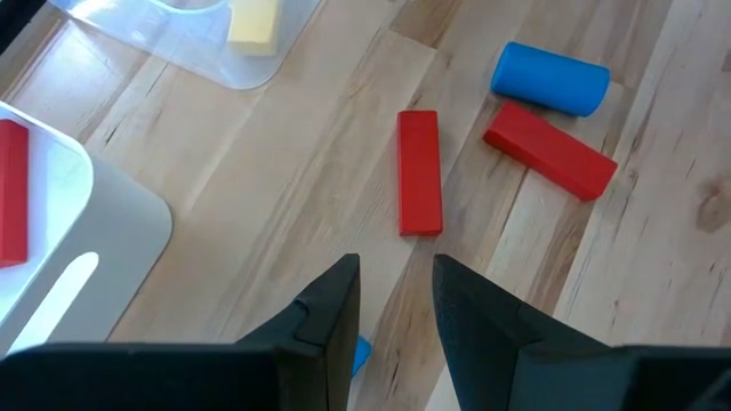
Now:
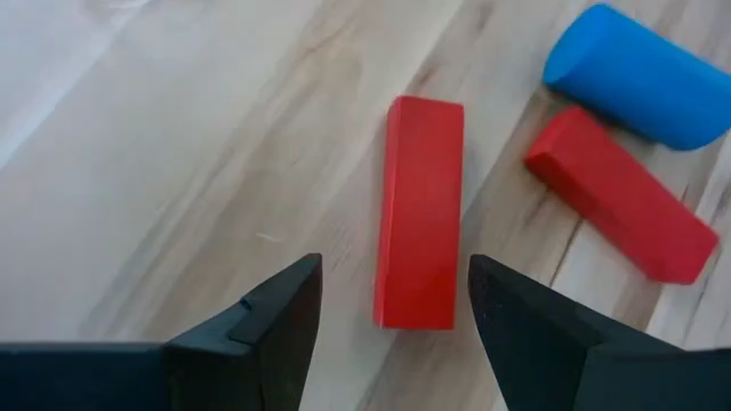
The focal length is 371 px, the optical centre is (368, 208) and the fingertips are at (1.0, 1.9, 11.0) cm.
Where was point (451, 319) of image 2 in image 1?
[441, 222]
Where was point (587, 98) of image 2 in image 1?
[521, 95]
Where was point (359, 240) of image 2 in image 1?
[388, 192]
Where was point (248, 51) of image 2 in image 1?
[318, 103]
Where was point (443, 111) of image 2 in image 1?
[425, 116]
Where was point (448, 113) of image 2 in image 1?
[427, 117]
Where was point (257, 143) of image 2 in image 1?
[327, 148]
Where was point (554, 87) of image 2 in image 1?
[498, 92]
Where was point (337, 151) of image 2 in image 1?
[370, 146]
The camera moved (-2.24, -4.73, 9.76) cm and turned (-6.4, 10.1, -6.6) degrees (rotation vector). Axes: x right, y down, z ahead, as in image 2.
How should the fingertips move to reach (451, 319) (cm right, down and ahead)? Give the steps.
Match in image 1: (441, 222)
Lens distortion: small
With the camera's turn undone = (441, 222) rotated by (6.4, -10.1, 6.6) degrees = (375, 185)
Parallax in y = 185 − 319 = -134 px
Pixels from centre = 185 − 208 = -23 px
Depth = (focal length × move down − pixels from centre × move ahead) ÷ parallax = (371 × (-4.73) − (-23) × 9.76) ÷ (-134) = (-1754.83 − (-224.48)) ÷ (-134) = -1530.35 ÷ (-134) = 11.4 cm
Right of the camera = (x − centre x) × depth ÷ focal length = (451 − 368) × 11.4 ÷ 371 = 2.6 cm
Down from the camera = (y − centre y) × depth ÷ focal length = (319 − 208) × 11.4 ÷ 371 = 3.4 cm
From the fingertips = (right, down, depth) − fingertips = (2.6, 3.4, 11.4) − (1.0, 1.9, 11.0) = (1.6, 1.5, 0.4) cm
Would the fingertips close on that exact spot? maybe
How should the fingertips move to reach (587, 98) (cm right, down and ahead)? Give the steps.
Match in image 1: (521, 95)
Lens distortion: small
With the camera's turn undone = (521, 95) rotated by (6.4, -10.1, 6.6) degrees = (467, 71)
Parallax in x = 467 − 587 = -120 px
Pixels from centre = 467 − 368 = 99 px
Depth = (focal length × move right − pixels from centre × move ahead) ÷ parallax = (371 × (-2.24) − 99 × 9.76) ÷ (-120) = (-831.04 − 966.24) ÷ (-120) = -1797.28 ÷ (-120) = 15.0 cm
Right of the camera ≈ 9.0 cm
Down from the camera ≈ -4.5 cm
From the fingertips = (right, down, depth) − fingertips = (9.0, -4.5, 15.0) − (1.0, 1.9, 11.0) = (8.0, -6.4, 4.0) cm
Would the fingertips close on that exact spot? no
